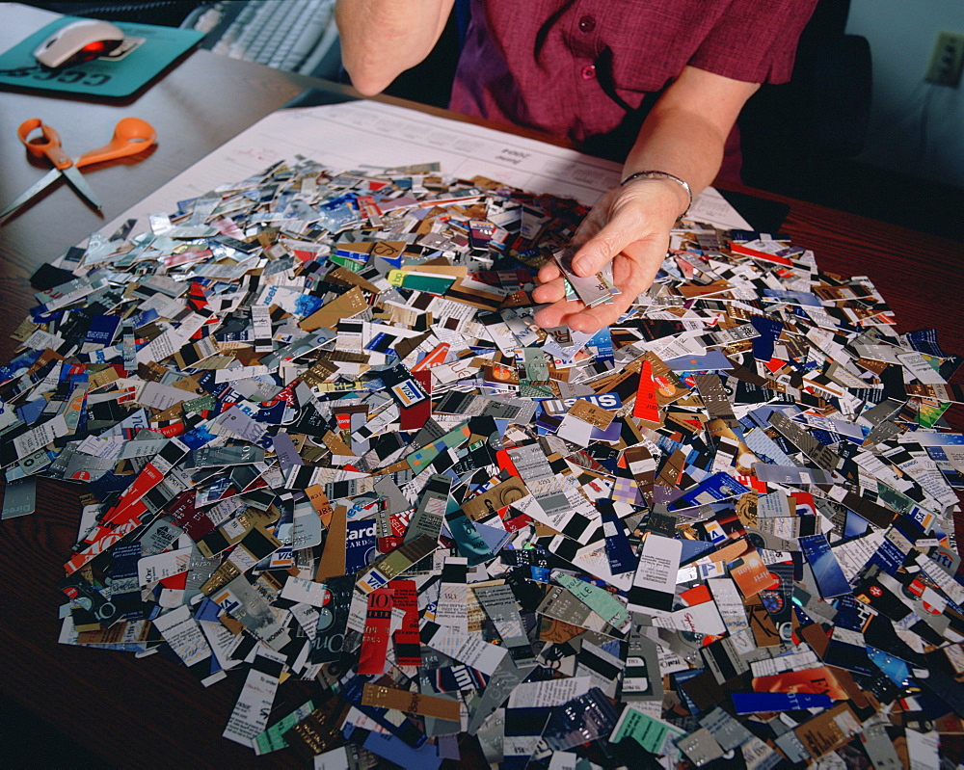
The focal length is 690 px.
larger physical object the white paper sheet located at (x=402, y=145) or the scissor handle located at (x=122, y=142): the white paper sheet
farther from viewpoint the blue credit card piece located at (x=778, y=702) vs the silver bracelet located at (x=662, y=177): the silver bracelet
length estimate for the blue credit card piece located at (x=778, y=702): 2.2 inches
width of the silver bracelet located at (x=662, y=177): 2.2 inches
